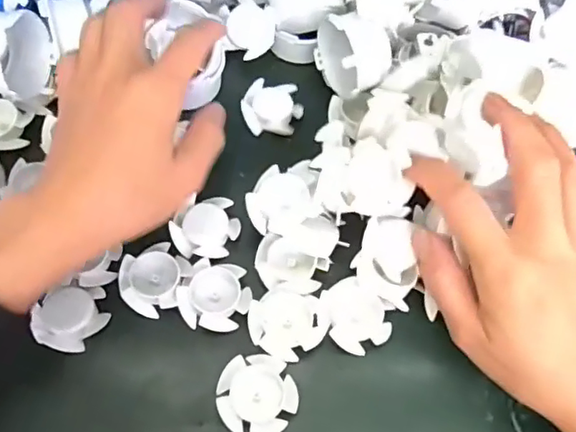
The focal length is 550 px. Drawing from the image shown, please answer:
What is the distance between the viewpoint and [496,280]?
0.869ft

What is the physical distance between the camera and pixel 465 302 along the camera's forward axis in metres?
0.282

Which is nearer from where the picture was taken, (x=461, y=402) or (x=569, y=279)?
(x=569, y=279)

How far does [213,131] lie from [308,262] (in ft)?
0.309

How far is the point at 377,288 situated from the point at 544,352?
0.086 meters

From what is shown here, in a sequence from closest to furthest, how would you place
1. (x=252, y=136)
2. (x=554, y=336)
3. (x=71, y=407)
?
(x=554, y=336) < (x=71, y=407) < (x=252, y=136)

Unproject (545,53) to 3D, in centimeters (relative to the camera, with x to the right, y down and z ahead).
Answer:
(16.5, -10.5, 36.5)

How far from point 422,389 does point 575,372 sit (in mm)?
75

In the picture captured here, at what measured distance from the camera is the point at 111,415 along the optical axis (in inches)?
11.38

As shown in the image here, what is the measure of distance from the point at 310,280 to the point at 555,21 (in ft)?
0.766

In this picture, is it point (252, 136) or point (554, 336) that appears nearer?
point (554, 336)

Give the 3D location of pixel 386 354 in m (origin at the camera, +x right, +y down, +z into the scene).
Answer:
(0.053, 0.076, 0.305)

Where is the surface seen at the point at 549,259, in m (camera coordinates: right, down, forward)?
(0.121, 0.020, 0.265)

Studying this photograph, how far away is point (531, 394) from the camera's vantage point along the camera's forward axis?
26.8 cm

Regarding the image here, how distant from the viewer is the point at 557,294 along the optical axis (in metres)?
0.262

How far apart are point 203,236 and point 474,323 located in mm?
154

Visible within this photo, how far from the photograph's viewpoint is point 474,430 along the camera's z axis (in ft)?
0.965

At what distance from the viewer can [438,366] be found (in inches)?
12.06

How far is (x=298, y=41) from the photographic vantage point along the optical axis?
37.7 cm

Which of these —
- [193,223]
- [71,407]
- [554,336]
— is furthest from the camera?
[193,223]

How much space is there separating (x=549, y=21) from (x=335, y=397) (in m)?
0.275

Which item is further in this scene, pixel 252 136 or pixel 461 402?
pixel 252 136

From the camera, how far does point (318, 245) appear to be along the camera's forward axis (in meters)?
0.318
